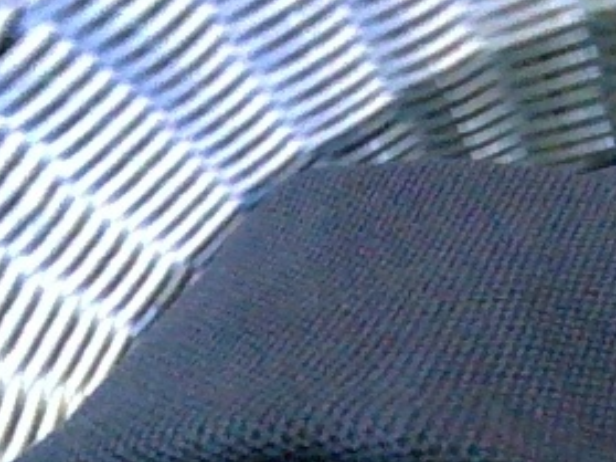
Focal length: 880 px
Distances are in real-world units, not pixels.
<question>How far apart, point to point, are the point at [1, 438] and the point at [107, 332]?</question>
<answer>5.4 cm</answer>
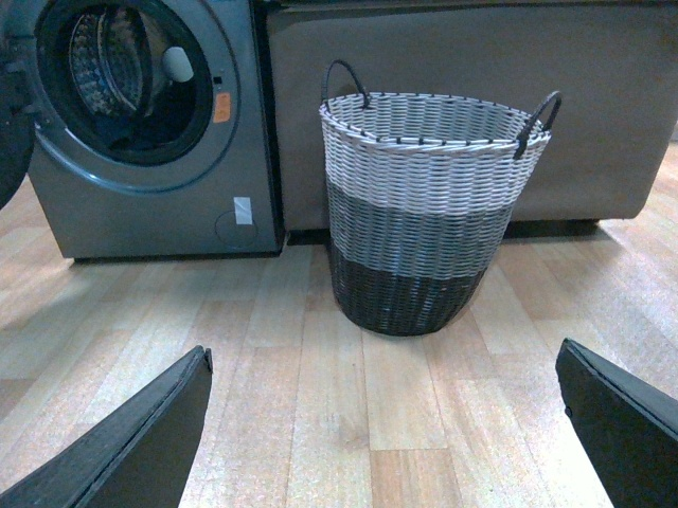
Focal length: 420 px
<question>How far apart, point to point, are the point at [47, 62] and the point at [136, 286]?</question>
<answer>51.4 cm</answer>
